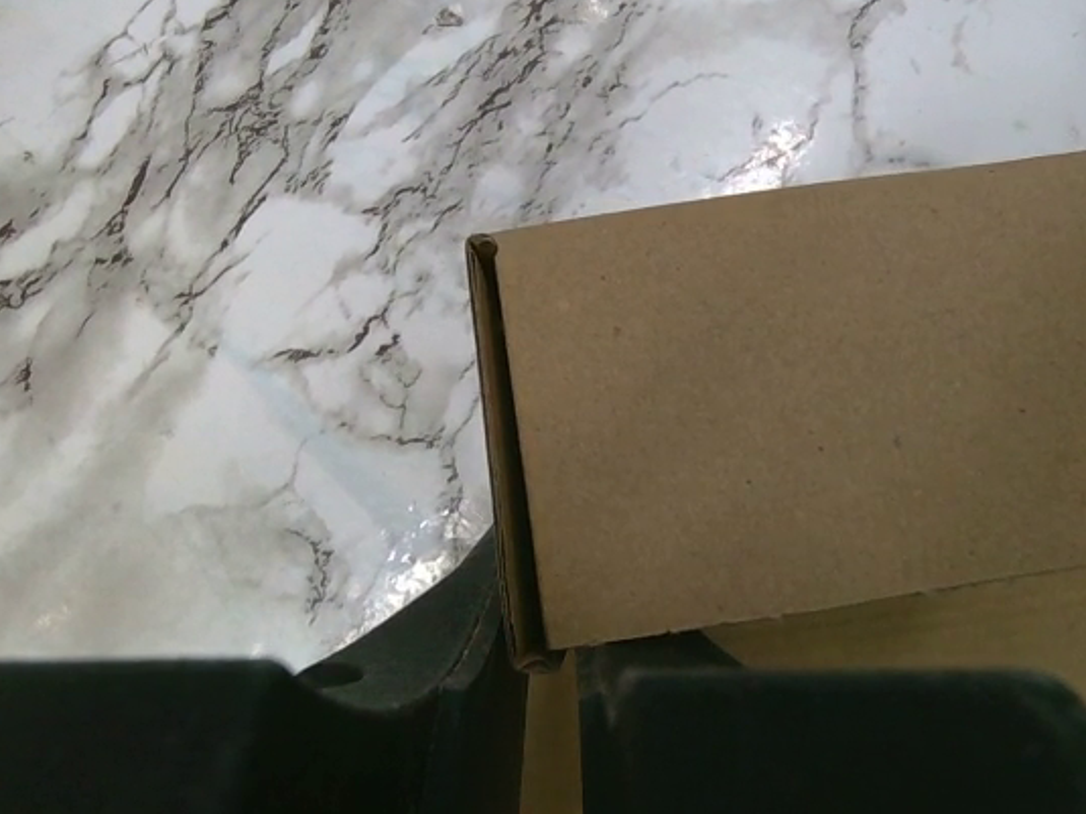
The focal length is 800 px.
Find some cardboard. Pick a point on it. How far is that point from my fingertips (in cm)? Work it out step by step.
Where the fingertips would meet: at (553, 526), depth ≈ 14.9 cm
Cardboard: at (837, 394), depth ≈ 8.7 cm
Ahead = object depth − fingertip depth = 8.7 − 14.9 = -6.2 cm
Right of the fingertips ≈ 3.4 cm
Down from the fingertips ≈ -2.2 cm
Total distance = √(ahead² + right² + down²) = √((-6.2)² + 3.4² + (-2.2)²) = 7.4 cm
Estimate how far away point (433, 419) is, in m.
0.183
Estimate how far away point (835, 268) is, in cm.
9.1
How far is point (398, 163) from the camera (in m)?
0.191
